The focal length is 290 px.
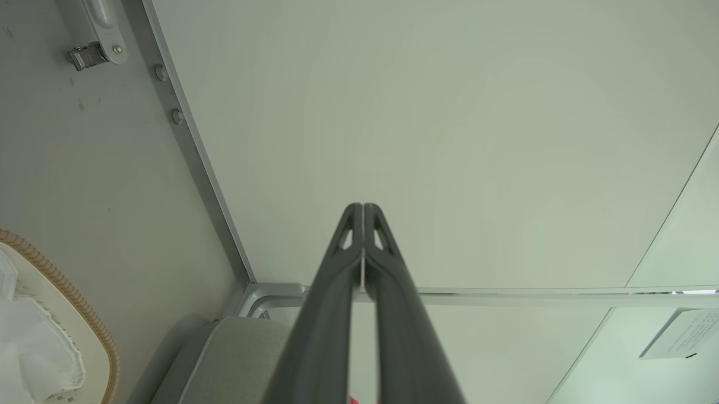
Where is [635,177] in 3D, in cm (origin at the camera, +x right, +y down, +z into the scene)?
(61.6, -5.5, 62.7)

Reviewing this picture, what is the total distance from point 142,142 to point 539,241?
989mm

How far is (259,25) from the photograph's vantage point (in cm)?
52.9

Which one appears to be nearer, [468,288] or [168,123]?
[168,123]

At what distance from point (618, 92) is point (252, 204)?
2.784 ft

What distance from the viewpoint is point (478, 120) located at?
0.60 metres

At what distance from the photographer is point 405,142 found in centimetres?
64.2

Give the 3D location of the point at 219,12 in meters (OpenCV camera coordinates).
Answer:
(-0.262, -0.359, 0.519)

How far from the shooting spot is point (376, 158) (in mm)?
671

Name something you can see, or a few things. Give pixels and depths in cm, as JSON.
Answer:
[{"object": "pale partition", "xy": [449, 141], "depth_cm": 63.1}]

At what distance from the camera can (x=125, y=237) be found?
1.834 ft

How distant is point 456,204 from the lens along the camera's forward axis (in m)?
0.73

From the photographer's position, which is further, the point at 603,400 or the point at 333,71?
the point at 603,400

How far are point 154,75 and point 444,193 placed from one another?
730 millimetres

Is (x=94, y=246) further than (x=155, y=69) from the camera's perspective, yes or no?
No

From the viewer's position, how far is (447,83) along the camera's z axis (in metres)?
0.56

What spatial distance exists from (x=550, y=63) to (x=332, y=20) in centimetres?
40.7

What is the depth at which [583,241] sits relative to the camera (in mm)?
750
